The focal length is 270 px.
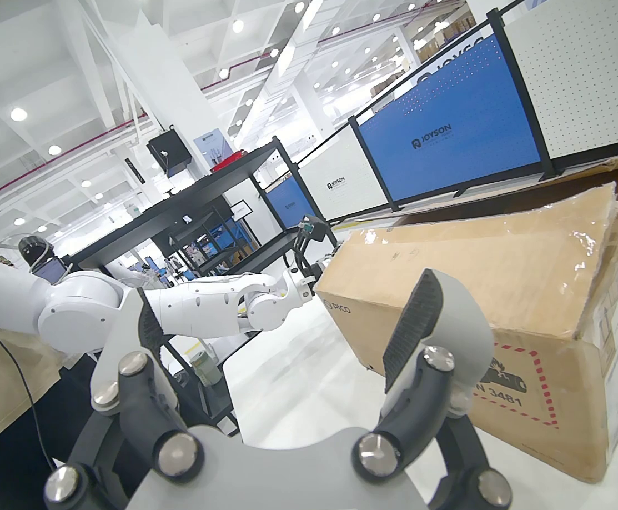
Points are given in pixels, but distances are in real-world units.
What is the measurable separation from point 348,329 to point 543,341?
0.264 m

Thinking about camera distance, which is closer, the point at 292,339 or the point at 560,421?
the point at 560,421

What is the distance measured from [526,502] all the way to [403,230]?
0.907 feet

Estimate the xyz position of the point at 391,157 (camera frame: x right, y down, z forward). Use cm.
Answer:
(86.4, -101.8, 296.3)

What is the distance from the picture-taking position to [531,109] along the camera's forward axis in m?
1.893

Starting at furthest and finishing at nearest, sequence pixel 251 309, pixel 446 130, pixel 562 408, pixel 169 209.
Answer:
pixel 446 130
pixel 169 209
pixel 251 309
pixel 562 408

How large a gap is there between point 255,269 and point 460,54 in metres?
2.290

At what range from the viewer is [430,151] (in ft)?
8.594

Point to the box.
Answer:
[488, 323]

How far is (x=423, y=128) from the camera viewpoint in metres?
2.528

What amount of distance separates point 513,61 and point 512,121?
1.333 ft

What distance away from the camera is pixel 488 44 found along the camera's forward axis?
6.047ft

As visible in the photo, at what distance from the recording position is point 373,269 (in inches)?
13.33

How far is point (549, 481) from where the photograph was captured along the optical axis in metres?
0.218

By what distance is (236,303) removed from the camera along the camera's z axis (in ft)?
1.578

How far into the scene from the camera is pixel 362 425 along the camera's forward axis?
35.9cm

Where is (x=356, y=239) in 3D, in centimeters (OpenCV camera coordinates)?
(6.7, -1.9, 41.9)

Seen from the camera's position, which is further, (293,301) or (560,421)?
(293,301)
